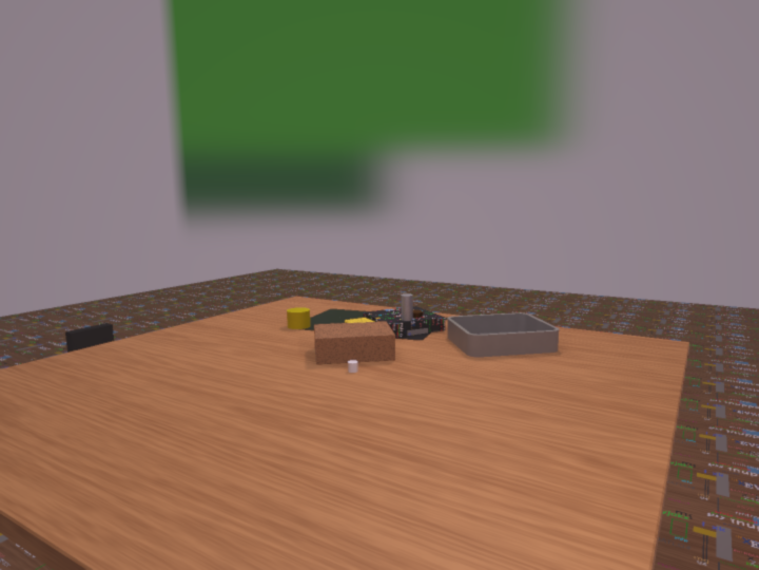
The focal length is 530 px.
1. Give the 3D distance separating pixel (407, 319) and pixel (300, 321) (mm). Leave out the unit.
270
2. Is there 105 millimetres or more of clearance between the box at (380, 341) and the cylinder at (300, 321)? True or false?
true
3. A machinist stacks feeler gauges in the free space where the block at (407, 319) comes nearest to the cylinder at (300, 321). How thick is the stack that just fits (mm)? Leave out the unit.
135
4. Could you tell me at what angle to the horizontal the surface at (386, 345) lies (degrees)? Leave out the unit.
90
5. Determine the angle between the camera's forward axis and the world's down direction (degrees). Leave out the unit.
81
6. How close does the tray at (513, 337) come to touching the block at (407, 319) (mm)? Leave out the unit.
41
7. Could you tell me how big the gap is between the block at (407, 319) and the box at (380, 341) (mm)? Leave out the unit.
49
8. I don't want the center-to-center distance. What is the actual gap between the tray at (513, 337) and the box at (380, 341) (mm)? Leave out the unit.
148
